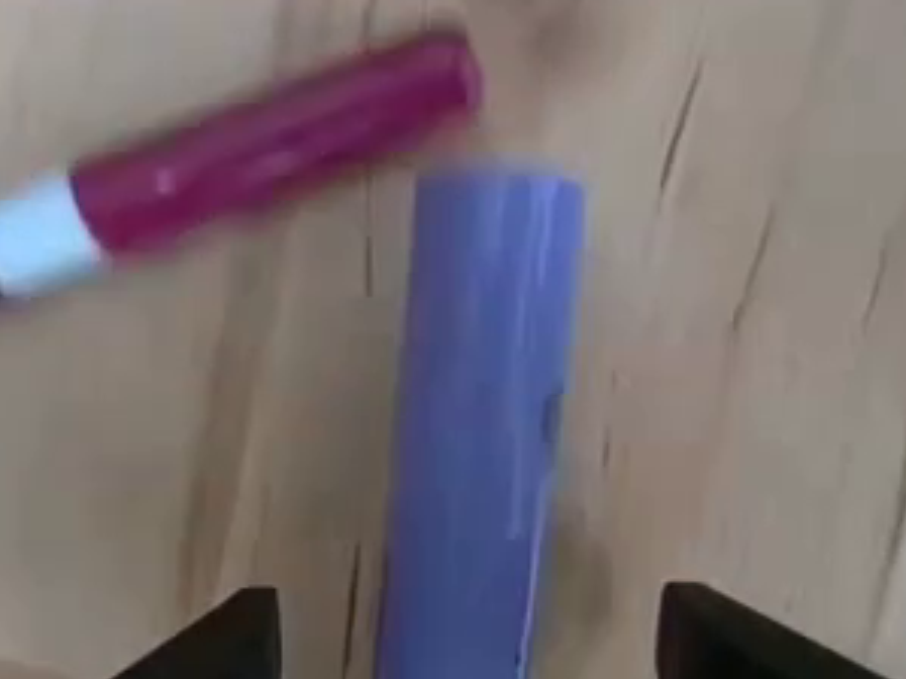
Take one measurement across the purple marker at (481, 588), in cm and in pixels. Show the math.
True size ~ 1.6 cm
Edge pixels: (387, 579), (534, 593)
Size in the image = sqrt((534 - 387)**2 + (593 - 579)**2) = 148 px
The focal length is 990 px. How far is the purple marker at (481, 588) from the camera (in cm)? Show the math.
Depth = focal length * true size / size in the image = 990 * 1.6 / 148 = 10.7 cm
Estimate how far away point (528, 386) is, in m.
0.101
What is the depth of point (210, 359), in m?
0.120
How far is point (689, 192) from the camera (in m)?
0.114
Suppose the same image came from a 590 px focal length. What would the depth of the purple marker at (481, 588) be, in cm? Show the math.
Depth = focal length * true size / size in the image = 590 * 1.6 / 148 = 6.4 cm
